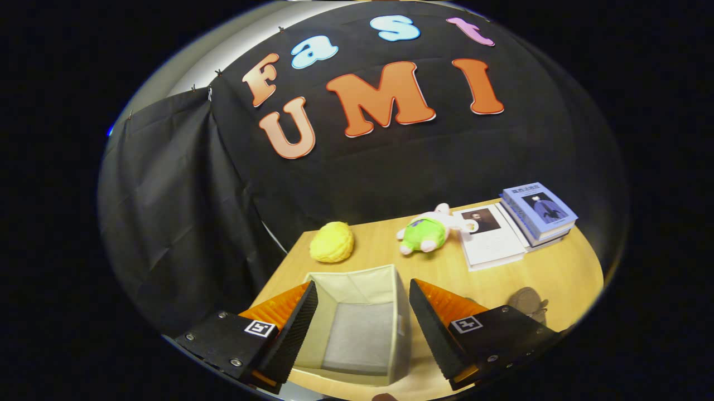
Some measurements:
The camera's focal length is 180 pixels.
- farther from viewpoint point column 241, row 167 vs the wooden table seen at column 501, row 278: point column 241, row 167
- line length point column 246, row 144 to point column 414, row 277 (cm): 109
- the beige fabric storage box seen at column 385, row 284 range from camera (cm): 33
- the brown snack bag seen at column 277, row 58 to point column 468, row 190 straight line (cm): Not in frame
